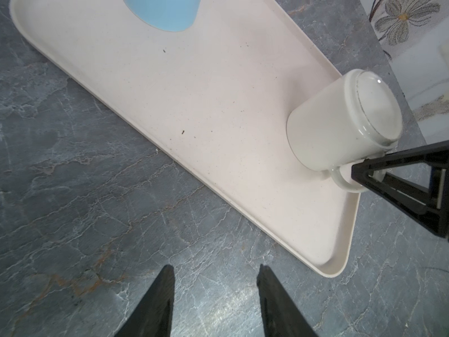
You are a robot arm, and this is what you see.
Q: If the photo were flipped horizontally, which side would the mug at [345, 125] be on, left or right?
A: left
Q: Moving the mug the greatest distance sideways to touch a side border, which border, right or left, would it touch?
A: left
